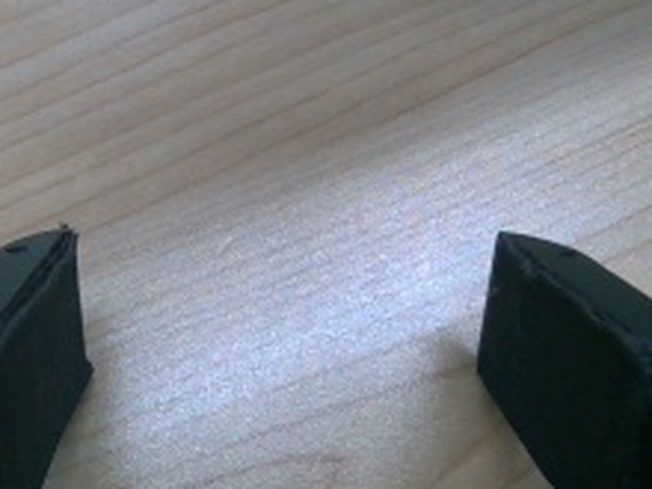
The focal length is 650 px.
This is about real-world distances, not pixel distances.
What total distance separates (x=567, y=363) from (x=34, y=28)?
0.406 feet

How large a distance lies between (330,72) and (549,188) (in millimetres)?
50

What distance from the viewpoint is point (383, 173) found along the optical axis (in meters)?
0.13

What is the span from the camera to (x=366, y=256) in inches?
4.64

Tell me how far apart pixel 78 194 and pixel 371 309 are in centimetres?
5.8

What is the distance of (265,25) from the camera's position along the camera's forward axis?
144mm

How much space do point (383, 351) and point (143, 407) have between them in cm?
4.1

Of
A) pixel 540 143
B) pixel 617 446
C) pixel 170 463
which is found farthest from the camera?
pixel 540 143

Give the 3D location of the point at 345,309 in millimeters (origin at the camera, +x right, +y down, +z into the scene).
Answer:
(3, 11, 112)

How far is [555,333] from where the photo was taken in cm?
8.2

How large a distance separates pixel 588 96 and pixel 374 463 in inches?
3.61

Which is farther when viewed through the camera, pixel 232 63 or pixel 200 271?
pixel 232 63

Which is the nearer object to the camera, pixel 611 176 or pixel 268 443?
pixel 268 443

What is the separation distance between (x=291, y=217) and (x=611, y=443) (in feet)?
0.22

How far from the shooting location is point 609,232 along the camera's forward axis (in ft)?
0.42

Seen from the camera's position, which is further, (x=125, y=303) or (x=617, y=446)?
(x=125, y=303)

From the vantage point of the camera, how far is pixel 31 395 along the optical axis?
0.230ft

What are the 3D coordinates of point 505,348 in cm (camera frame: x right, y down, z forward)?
(2.5, 1.5, 9.3)

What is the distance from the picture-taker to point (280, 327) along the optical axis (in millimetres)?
109

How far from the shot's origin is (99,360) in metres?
0.10

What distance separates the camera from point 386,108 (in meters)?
0.14

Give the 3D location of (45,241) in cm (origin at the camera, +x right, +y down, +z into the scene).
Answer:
(-3.8, 0.0, 8.3)

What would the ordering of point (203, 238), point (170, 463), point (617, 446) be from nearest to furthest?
point (617, 446) → point (170, 463) → point (203, 238)
